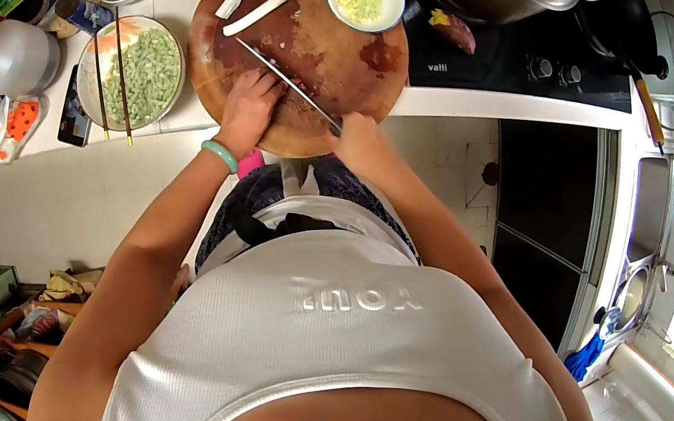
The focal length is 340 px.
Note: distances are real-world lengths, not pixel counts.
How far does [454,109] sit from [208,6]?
1.607 ft

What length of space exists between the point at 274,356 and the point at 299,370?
1.6 cm

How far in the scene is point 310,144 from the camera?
54.0 centimetres

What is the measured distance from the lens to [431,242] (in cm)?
40.1

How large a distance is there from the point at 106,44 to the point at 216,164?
33.2 centimetres

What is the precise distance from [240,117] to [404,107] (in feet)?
1.002

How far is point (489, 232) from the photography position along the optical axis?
168.8 cm

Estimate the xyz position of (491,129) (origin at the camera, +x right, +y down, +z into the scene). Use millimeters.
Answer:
(783, -395, 1551)

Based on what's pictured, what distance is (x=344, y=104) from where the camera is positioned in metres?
0.548

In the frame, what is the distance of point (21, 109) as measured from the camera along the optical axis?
0.427 metres

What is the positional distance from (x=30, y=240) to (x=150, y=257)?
5.169 feet

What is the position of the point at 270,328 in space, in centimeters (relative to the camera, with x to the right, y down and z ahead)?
(-3.9, 7.2, 19.7)

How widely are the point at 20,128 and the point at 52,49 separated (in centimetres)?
18.2

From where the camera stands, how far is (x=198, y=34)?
1.578 feet

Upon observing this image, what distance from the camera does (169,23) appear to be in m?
0.530

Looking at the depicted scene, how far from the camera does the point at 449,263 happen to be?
38.6 cm

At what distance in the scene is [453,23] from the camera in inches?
20.81

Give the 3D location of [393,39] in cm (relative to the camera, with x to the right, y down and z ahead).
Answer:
(10.7, -29.1, 53.1)
